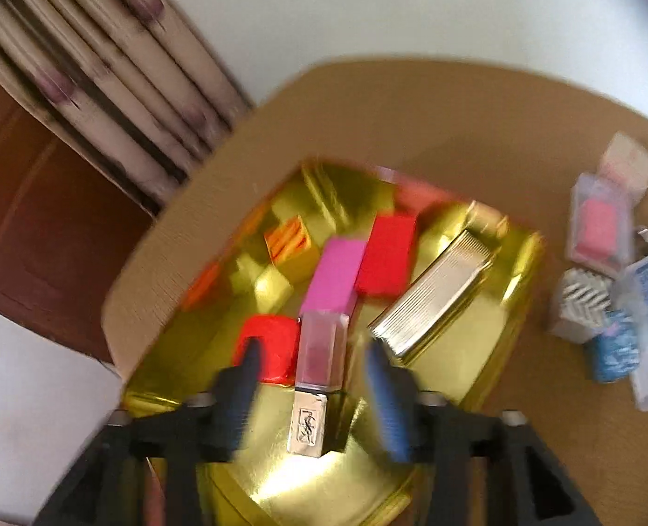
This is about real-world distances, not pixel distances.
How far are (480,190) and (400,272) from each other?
98 millimetres

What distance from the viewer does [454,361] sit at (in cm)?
14.0

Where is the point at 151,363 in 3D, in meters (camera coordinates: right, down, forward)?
(-0.118, 0.069, 0.162)

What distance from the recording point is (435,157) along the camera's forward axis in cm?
21.9

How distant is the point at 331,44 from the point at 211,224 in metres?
0.393

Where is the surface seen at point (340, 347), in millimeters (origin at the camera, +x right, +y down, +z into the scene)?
(9, 45, 146)

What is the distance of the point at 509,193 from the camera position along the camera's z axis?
0.175 m

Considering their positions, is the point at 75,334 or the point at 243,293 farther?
the point at 75,334

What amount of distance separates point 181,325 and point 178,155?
65.1 centimetres

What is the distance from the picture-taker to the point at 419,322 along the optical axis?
0.464 ft

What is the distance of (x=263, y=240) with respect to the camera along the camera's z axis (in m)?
0.194

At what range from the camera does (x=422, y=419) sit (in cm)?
7.1

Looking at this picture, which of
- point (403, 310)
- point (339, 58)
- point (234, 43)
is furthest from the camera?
point (234, 43)

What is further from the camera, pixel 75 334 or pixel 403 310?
pixel 75 334

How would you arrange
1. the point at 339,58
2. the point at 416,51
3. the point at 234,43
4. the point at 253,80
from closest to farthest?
the point at 416,51 → the point at 339,58 → the point at 234,43 → the point at 253,80

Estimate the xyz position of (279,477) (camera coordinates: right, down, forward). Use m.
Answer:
(-0.028, 0.143, 0.149)

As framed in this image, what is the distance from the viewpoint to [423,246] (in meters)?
0.179

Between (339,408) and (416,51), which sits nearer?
(339,408)

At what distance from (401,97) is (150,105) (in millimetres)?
642

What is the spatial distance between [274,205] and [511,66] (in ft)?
1.211

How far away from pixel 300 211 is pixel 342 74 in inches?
12.22

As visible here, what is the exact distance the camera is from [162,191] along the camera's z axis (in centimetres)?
65.8

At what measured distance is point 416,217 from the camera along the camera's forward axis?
17.4 cm
